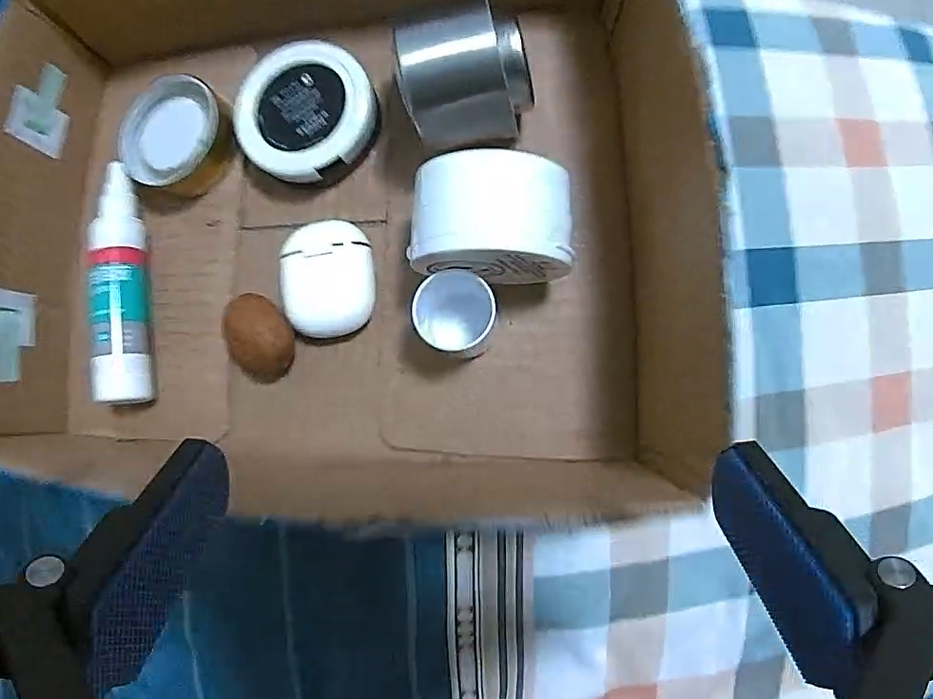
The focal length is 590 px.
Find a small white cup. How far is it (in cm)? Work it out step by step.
Position in the image: (453, 314)
Endpoints: (410, 312), (496, 312)
Size in the image = 496 - 410 = 86 px
Physical size ≈ 3.5 cm
Distance from the camera = focal length × physical size / size in the image = 590 × 3.5 / 86 = 24.0 cm
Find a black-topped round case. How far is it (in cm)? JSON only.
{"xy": [303, 106], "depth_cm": 27.9}
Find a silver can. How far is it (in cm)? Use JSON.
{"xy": [464, 68], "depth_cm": 23.1}
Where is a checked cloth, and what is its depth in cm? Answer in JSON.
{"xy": [872, 221], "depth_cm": 26.7}
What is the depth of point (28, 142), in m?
0.257
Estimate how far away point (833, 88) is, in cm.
28.2
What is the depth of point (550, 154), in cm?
28.5
